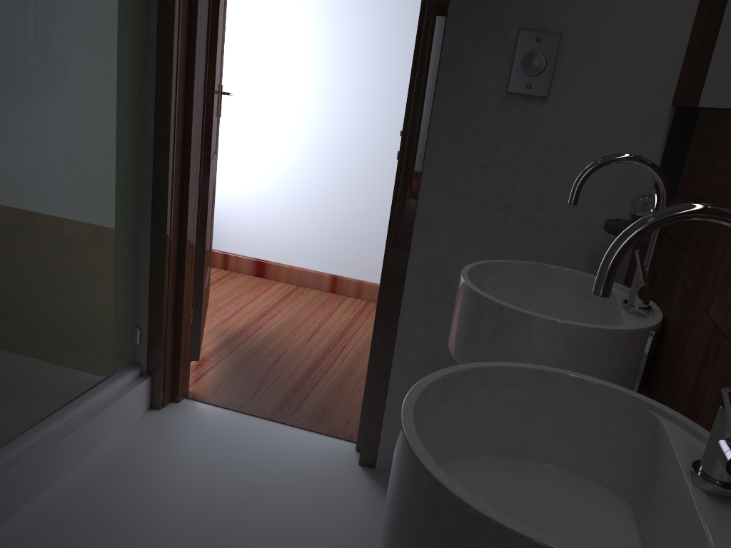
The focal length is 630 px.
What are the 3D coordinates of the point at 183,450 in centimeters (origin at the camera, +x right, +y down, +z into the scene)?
(-60, 58, 208)

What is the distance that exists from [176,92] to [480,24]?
3.10ft

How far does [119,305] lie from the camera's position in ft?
6.82

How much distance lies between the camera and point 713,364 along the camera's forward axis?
941 mm

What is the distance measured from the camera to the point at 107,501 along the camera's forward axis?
1800 millimetres

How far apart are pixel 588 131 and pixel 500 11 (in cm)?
39

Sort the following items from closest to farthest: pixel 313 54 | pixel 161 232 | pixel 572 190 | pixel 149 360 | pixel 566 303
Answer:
pixel 572 190 → pixel 566 303 → pixel 161 232 → pixel 149 360 → pixel 313 54

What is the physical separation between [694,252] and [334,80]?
258 centimetres

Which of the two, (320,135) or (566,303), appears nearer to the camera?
(566,303)

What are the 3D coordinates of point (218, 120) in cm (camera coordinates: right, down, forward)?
(-62, -65, 269)

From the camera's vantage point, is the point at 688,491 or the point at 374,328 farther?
the point at 374,328

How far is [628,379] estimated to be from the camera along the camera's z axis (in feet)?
3.97

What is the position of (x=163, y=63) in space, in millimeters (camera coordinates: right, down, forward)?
(-618, -644, 1933)

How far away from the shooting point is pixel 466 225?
183 cm

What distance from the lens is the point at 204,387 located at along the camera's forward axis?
8.13 ft

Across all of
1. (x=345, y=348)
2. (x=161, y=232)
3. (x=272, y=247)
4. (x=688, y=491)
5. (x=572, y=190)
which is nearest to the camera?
(x=688, y=491)

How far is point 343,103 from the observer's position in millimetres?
3421

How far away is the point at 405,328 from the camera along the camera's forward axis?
6.42ft

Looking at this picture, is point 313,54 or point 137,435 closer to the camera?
point 137,435

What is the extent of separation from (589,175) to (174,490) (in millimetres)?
1456

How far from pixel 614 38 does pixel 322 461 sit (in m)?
1.54

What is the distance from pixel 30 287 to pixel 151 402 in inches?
29.8

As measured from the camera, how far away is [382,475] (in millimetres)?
2089
